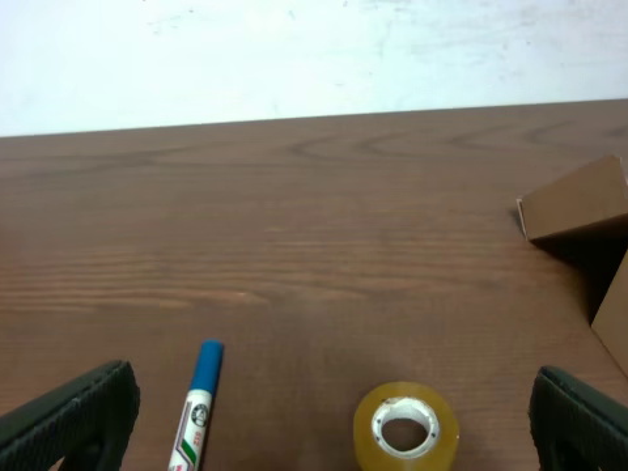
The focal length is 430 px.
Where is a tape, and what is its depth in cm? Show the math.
Position in the image: (398, 399)
Opposite edges: (353, 426), (458, 426)
Size in pixels = 458 - 353 = 105 px
Actual size ≈ 5.6 cm
Distance = focal length * actual size / size in pixels = 430 * 5.6 / 105 = 22.9 cm
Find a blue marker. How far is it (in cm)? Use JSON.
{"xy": [186, 437], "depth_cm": 23.2}
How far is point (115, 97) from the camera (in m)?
0.580
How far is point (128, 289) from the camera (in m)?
0.350
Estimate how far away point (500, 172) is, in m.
0.459
